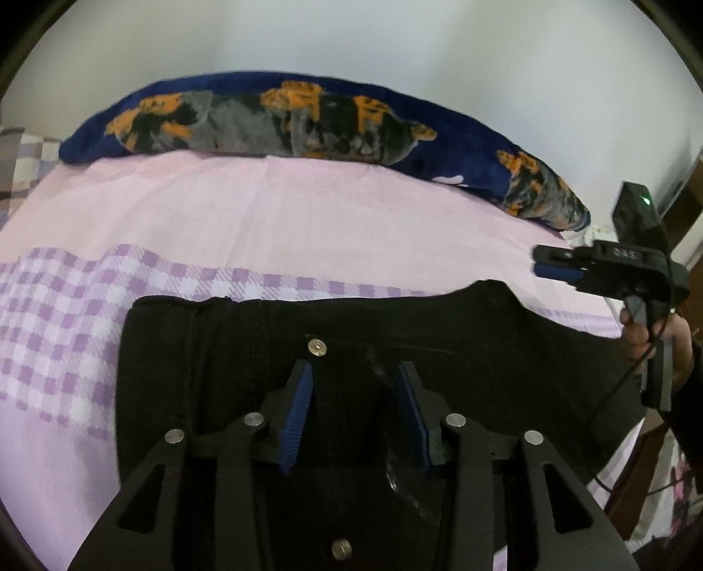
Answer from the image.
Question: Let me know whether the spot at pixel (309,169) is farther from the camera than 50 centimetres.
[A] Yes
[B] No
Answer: [B]

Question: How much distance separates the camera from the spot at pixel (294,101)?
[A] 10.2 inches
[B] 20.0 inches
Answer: [A]

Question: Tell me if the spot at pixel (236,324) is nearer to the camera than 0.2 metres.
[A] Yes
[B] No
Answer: [A]

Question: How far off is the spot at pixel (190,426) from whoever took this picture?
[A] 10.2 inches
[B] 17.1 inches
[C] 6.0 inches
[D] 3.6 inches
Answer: [D]

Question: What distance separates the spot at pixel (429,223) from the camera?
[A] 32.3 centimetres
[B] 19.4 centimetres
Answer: [A]

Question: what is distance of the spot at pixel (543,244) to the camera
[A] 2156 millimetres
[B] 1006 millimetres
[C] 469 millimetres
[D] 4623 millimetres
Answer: [C]

